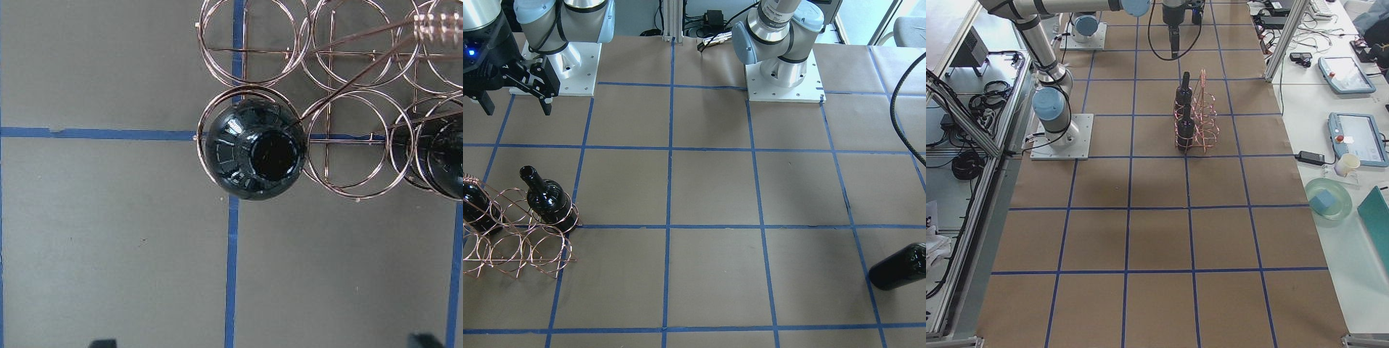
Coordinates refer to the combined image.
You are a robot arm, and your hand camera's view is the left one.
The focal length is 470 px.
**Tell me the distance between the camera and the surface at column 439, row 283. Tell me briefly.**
Around 505 mm.

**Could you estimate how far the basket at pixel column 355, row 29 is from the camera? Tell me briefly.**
Approximately 477 mm.

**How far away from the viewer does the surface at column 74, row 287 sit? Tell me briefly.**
About 495 mm from the camera.

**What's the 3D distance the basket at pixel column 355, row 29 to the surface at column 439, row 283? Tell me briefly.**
Approximately 281 mm.

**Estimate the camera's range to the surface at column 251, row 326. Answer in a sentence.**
The surface at column 251, row 326 sits about 505 mm away.

